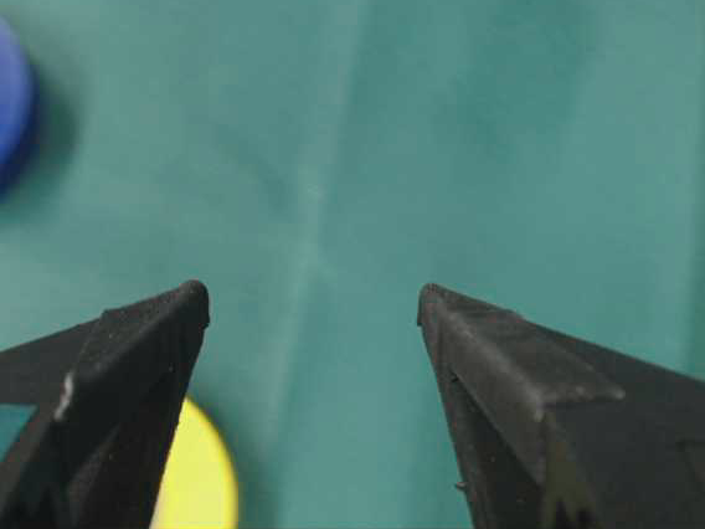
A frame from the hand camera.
dist the point at (427, 227) to the yellow tape roll at (199, 488)? Tell me briefly. Just about 106 mm.
Is it the case that the point at (639, 463) is closer to the camera than the yellow tape roll at (199, 488)? Yes.
What distance separates the point at (77, 31) from the camera? Tell me briefly. It's about 267 mm away.
